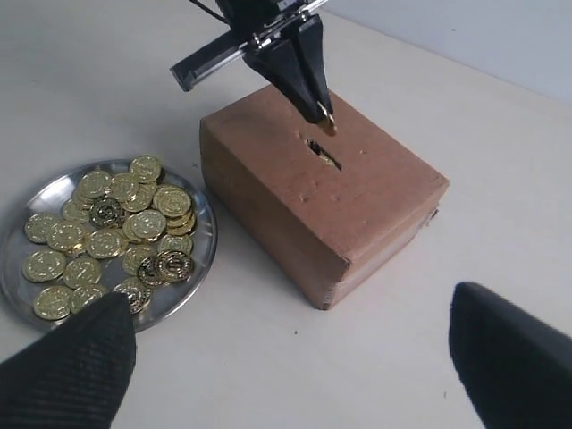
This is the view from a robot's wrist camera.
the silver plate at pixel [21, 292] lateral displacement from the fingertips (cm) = 23.8 left
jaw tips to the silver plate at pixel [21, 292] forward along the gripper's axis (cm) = 25.0
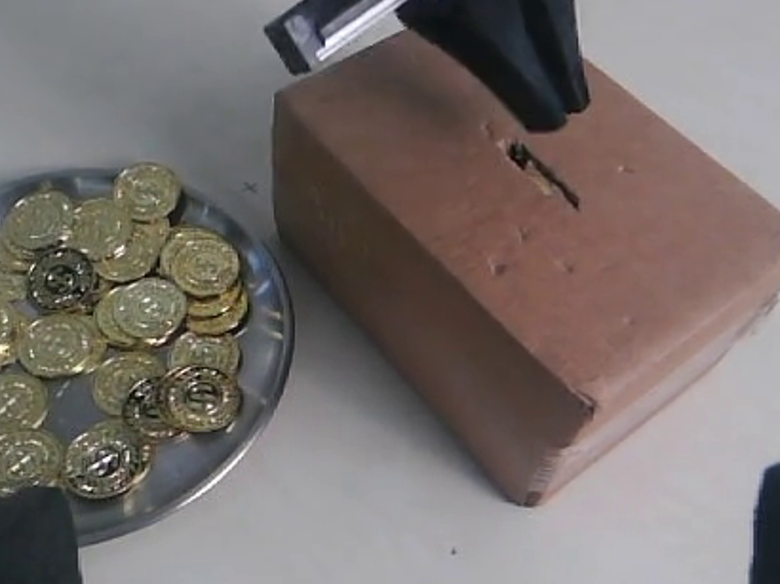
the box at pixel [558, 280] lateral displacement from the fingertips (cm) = 6.2 right
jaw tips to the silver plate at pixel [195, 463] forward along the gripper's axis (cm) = 26.0
